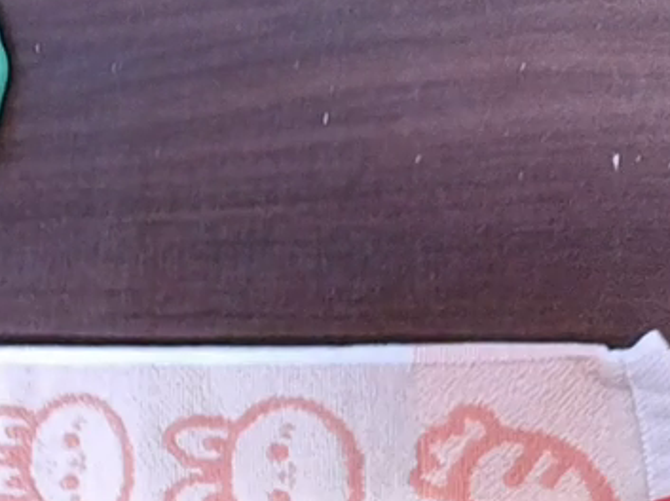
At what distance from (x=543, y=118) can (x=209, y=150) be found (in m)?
0.125

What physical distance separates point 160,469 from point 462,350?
4.22 inches

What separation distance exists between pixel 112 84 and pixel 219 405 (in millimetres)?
145

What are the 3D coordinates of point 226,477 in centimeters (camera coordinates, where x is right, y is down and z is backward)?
(-3.4, 7.4, -19.8)

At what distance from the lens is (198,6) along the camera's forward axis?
264 millimetres

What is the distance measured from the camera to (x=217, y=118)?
0.244 meters

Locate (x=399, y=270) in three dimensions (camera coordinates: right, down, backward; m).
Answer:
(0.021, 0.007, -0.214)

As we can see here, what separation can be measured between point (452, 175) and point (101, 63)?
15.8 centimetres

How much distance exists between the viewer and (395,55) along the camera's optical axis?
24.1 centimetres

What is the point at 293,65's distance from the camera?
0.246 m

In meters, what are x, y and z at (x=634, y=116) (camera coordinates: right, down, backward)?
(0.112, -0.050, -0.219)

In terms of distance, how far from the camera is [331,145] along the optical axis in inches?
9.15

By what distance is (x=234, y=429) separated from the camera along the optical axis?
0.203 metres

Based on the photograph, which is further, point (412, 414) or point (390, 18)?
point (390, 18)

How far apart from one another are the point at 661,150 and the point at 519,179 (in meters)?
0.057

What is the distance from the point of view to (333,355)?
20.5 cm

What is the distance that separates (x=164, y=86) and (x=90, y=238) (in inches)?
2.74

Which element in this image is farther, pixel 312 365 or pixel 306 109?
pixel 306 109

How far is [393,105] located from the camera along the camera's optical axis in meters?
0.234

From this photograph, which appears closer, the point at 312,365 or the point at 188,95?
the point at 312,365

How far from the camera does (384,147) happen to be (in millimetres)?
229
